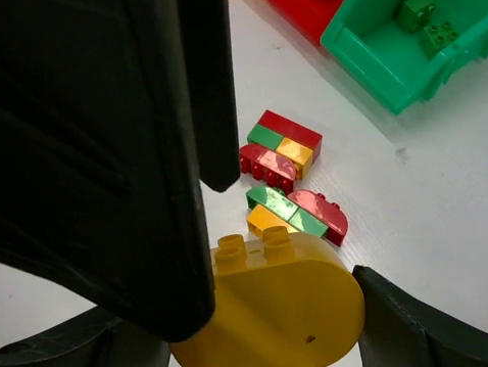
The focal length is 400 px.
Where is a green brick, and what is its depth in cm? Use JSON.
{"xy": [264, 137], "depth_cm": 38.8}
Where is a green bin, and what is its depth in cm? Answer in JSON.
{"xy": [367, 55], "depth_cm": 39.6}
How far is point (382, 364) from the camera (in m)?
0.109
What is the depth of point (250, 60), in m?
0.464
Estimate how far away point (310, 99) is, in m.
0.439
